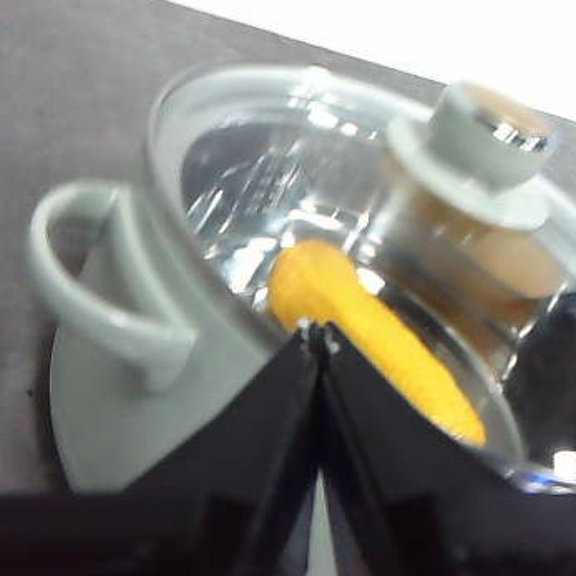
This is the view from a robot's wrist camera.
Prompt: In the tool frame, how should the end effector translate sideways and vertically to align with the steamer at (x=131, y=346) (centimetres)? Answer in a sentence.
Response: Move the gripper 5.3cm left and 4.3cm down.

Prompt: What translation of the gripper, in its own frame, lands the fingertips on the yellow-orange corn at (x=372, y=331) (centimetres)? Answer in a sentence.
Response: Go 2.4cm right, 9.7cm down and 16.8cm forward.

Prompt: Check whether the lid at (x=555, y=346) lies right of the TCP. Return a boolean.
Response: True

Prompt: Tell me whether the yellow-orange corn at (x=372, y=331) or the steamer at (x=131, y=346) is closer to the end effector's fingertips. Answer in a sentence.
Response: I'd say the steamer.

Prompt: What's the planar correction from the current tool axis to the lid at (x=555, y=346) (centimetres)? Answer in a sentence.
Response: Move the gripper 11.4cm right and 12.4cm down.

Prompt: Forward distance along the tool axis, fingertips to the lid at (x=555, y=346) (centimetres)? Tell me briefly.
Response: About 20.0cm.

